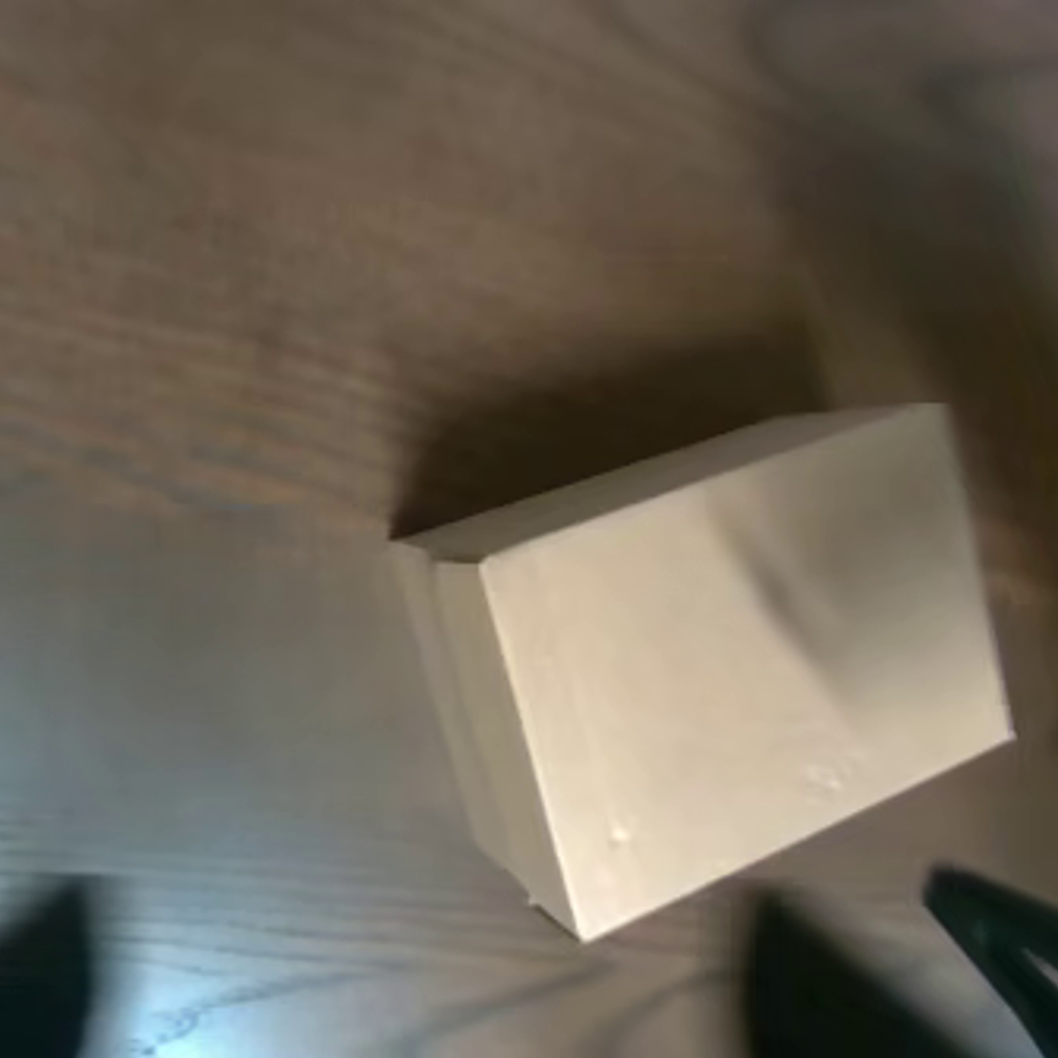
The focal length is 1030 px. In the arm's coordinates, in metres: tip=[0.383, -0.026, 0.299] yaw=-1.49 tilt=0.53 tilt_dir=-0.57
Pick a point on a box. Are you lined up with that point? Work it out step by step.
Box: at (700, 625)
Going straight down, the gripper lands at: (131, 625)
Gap right in the picture ≈ 0.177 m
Gap up in the picture ≈ 0.006 m
Picture right, in the arm's axes = (cos(yaw), sin(yaw)) = (cos(-1.49), sin(-1.49)) = (0.081, -0.997)
Picture up, in the arm's axes = (-sin(yaw), cos(yaw)) = (0.997, 0.081)
Move = gap right × picture right + gap up × picture up = 0.177 × (0.081, -0.997) + 0.006 × (0.997, 0.081) = (0.020, -0.176) m
New position = tip + move = (0.383, -0.026) + (0.020, -0.176) = (0.403, -0.202) m
Length of the move = √(0.020² + (-0.176)²) = 0.177 m
Lined up (within 0.02 m)? 0.177 ≥ 0.02, so no
